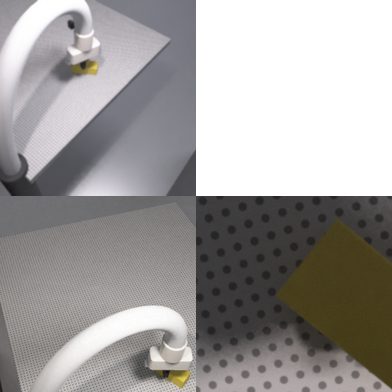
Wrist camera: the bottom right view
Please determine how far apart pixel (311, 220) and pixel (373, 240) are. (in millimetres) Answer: 32 millimetres.
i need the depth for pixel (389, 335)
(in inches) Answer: 6.2 inches.
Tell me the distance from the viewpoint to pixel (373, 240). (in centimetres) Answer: 19.1 centimetres.
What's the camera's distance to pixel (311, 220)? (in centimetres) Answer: 19.4 centimetres.
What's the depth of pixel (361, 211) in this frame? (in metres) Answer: 0.191 metres.
